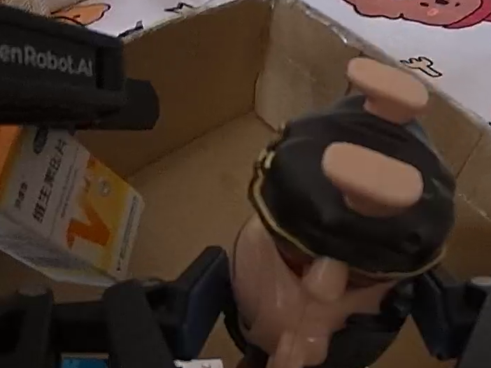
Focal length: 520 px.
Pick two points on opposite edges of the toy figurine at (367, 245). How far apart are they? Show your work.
Physical span ≈ 3.7 cm
Edges: (255, 212), (433, 266)
Apparent span = sqrt((433 - 255)^2 + (266 - 212)^2) = 186 px
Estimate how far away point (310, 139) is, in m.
0.101
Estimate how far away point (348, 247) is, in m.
0.093
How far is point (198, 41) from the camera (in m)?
0.263
